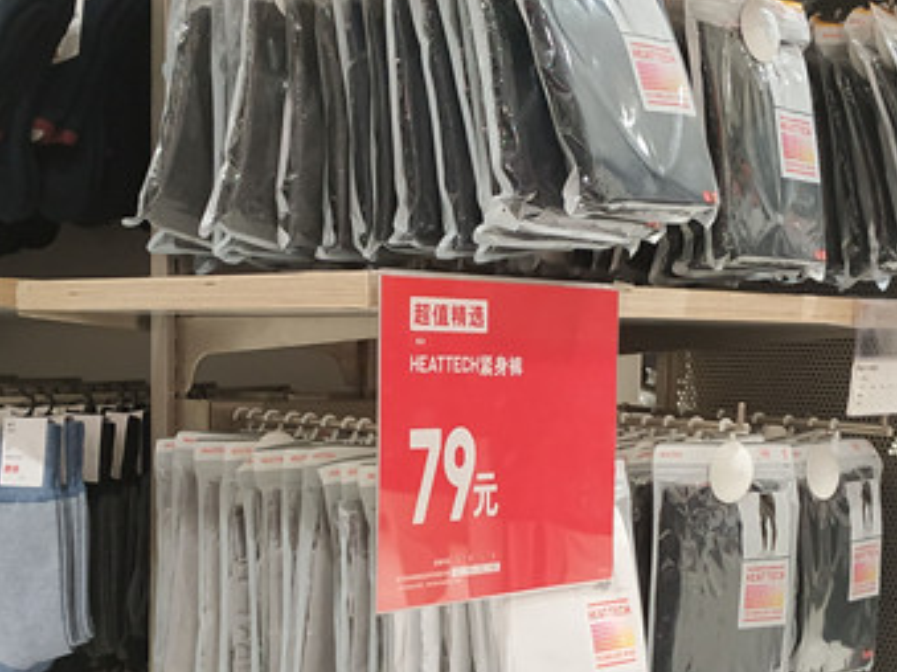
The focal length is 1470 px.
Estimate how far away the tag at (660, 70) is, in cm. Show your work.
Endpoints: (626, 35), (695, 115)
Real size ≈ 7.8 cm
Size in the image = √((695 − 626)² + (115 − 35)²) = 106 px
Depth = focal length × real size / size in the image = 1470 × 7.8 / 106 = 108.2 cm
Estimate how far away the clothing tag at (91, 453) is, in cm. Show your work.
Endpoints: (92, 414), (92, 484)
Real size ≈ 7.2 cm
Size in the image = 484 − 414 = 70 px
Depth = focal length × real size / size in the image = 1470 × 7.2 / 70 = 151.2 cm
